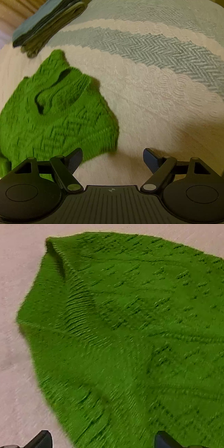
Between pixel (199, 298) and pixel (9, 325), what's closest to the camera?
pixel (9, 325)
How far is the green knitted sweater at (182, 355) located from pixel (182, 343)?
about 1.6 centimeters
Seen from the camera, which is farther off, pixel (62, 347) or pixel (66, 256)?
pixel (66, 256)
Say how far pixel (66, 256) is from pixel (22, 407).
about 20.9 centimeters
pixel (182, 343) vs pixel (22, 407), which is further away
pixel (182, 343)
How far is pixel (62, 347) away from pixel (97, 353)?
about 3.8 centimeters
